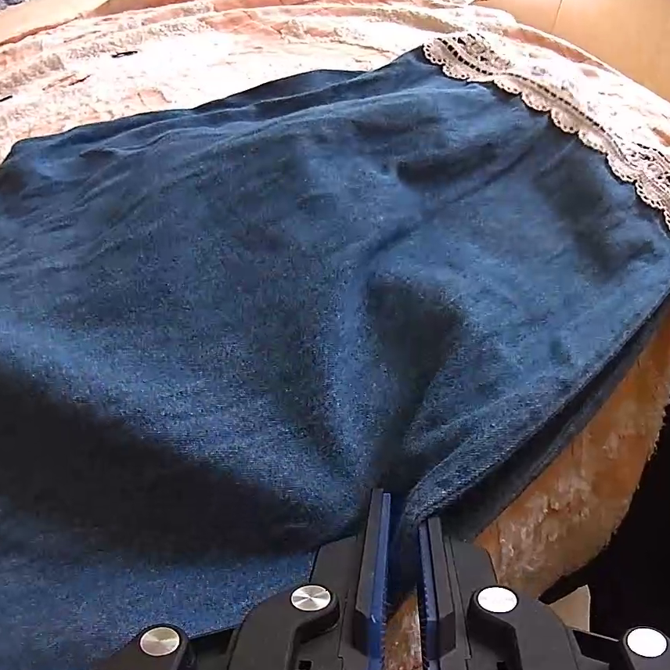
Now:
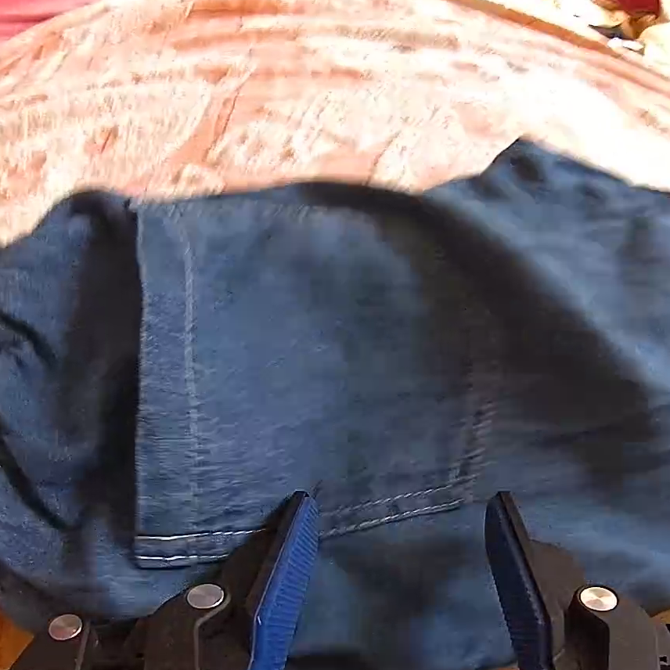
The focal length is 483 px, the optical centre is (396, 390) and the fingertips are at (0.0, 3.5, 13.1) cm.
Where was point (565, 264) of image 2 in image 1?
[5, 292]
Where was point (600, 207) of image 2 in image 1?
[101, 171]
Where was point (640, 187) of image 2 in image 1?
[194, 109]
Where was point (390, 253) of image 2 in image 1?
out of view
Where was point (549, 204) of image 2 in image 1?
[34, 211]
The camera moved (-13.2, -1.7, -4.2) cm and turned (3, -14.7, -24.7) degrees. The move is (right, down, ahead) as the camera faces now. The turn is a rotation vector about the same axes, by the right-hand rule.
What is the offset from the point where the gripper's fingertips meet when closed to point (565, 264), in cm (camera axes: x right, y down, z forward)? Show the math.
In image 1: (5, 292)
Lens distortion: too large to triangulate
Depth ≈ 17.2 cm
Right of the camera ≈ 6.5 cm
Down from the camera ≈ -4.8 cm
From the fingertips = (right, down, depth) − fingertips = (6.5, -4.8, 17.2) − (0.0, 3.5, 13.1) = (6.5, -8.3, 4.1) cm
Between the fingers? no
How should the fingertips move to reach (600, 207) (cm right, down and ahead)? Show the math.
In image 1: (101, 171)
Lens distortion: too large to triangulate
Depth ≈ 20.9 cm
Right of the camera ≈ 10.0 cm
Down from the camera ≈ -9.0 cm
From the fingertips = (right, down, depth) − fingertips = (10.0, -9.0, 20.9) − (0.0, 3.5, 13.1) = (10.0, -12.5, 7.8) cm
Between the fingers? no
